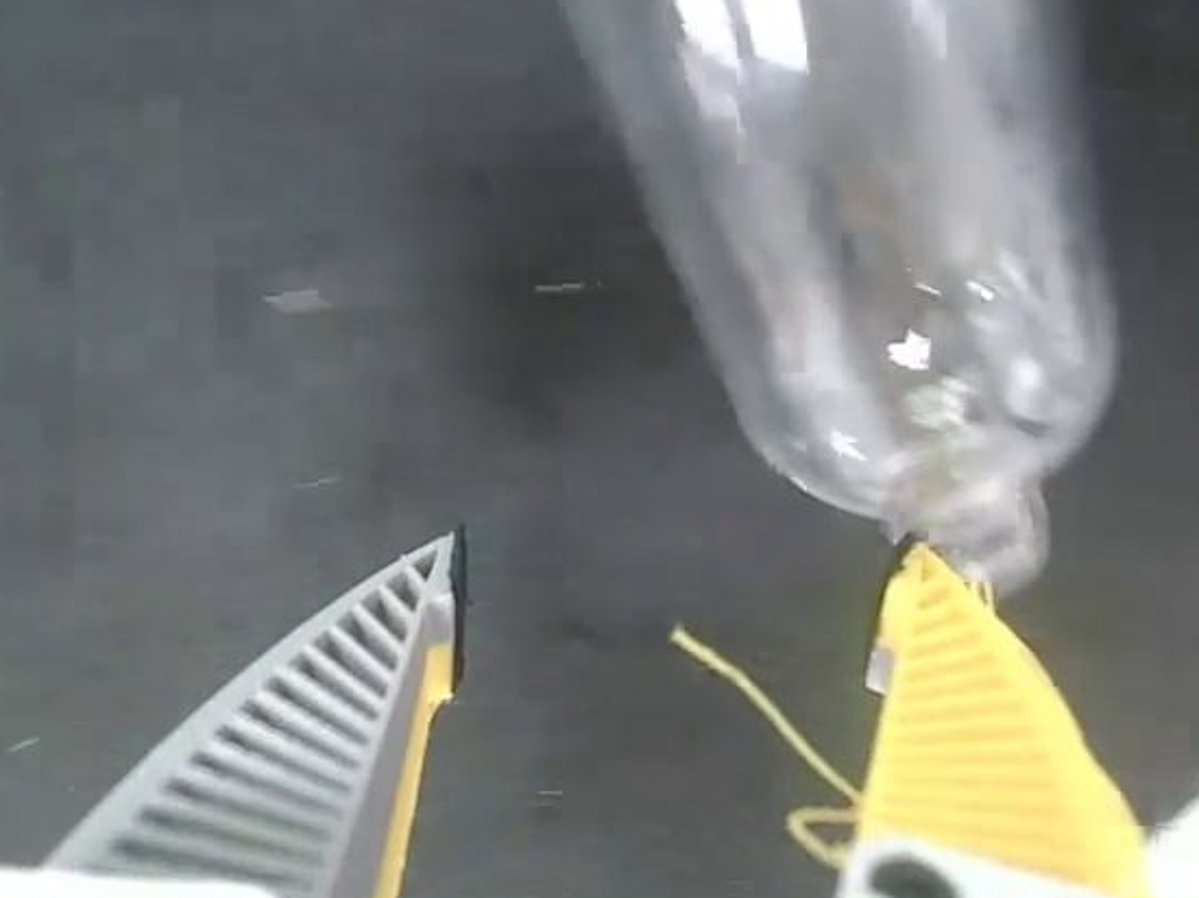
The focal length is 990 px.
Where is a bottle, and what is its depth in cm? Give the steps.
Location: (838, 92)
Edges: (677, 268), (1089, 212)
Size in pixels = sqrt((1089 - 677)^2 + (268 - 212)^2) = 416 px
Actual size: about 5.5 cm
Depth = focal length * actual size / size in pixels = 990 * 5.5 / 416 = 13.1 cm
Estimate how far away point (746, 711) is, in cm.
16.7
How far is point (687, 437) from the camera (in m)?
0.15
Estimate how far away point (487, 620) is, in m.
0.16
